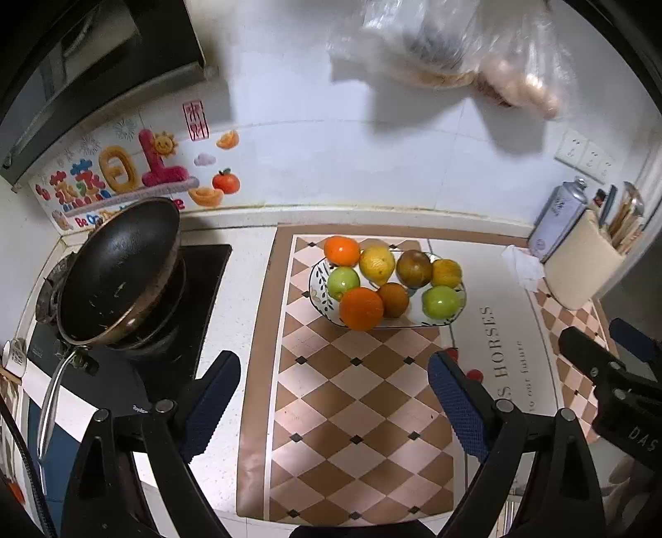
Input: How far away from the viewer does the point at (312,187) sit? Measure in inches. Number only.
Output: 18.7
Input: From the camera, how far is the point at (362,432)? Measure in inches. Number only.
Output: 11.9
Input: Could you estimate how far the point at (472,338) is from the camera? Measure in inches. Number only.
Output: 15.0
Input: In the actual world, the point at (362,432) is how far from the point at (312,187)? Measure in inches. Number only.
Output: 17.2
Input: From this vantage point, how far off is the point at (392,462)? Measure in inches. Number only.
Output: 10.8
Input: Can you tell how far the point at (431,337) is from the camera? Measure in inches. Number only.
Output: 15.2
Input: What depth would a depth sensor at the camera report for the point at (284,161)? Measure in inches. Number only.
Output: 16.7
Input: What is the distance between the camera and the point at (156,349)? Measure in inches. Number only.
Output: 14.0
